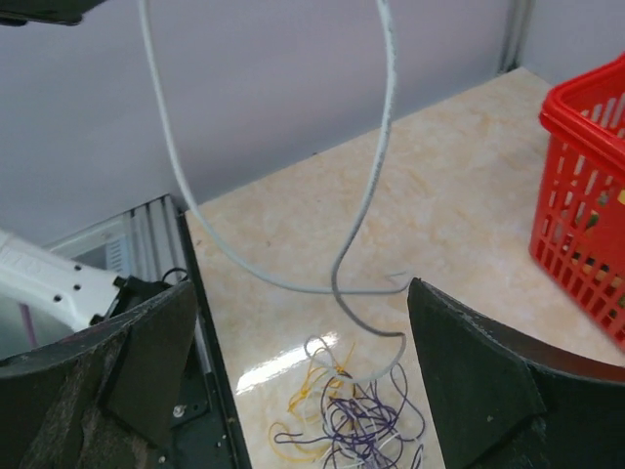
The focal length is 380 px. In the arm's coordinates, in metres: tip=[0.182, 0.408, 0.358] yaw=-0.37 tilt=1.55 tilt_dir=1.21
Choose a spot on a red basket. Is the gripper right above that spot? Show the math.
Red basket: pixel (578, 234)
Where the gripper would land: (359, 451)
Error right in the picture ≈ 0.244 m
Error up in the picture ≈ 0.167 m
Picture right, in the arm's axes = (cos(yaw), sin(yaw)) = (cos(-0.37), sin(-0.37)) = (0.932, -0.362)
Picture up, in the arm's axes = (-sin(yaw), cos(yaw)) = (0.362, 0.932)
Move = error right × picture right + error up × picture up = 0.244 × (0.932, -0.362) + 0.167 × (0.362, 0.932) = (0.288, 0.067) m
Target = tip + move = (0.182, 0.408) + (0.288, 0.067) = (0.470, 0.475) m
Length of the move = √(0.288² + 0.067²) = 0.296 m
Lined up (within 0.02 m)? 0.296 ≥ 0.02, so no
